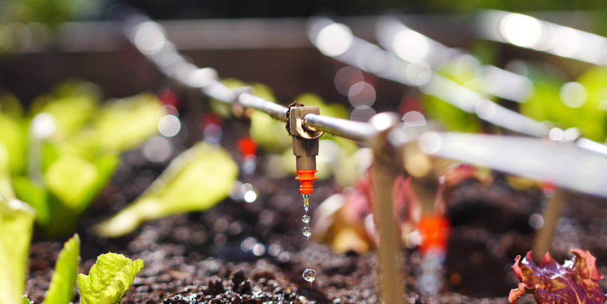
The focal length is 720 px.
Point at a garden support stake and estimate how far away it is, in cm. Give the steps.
Pixel: (549, 222)
Edges: (536, 260), (559, 188)
Size in pixels = √((559 − 536)² + (260 − 188)²) = 76 px
Real size ≈ 4.4 cm
Distance = focal length × real size ÷ size in pixels = 720 × 4.4 ÷ 76 = 41.7 cm
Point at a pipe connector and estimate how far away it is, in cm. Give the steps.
Pixel: (304, 145)
Edges: (299, 104), (308, 194)
Size in pixels = √((308 − 299)² + (194 − 104)²) = 90 px
Real size ≈ 4.0 cm
Distance = focal length × real size ÷ size in pixels = 720 × 4.0 ÷ 90 = 32.0 cm
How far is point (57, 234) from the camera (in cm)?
49.1
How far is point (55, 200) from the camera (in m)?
0.47
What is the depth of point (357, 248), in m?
0.48
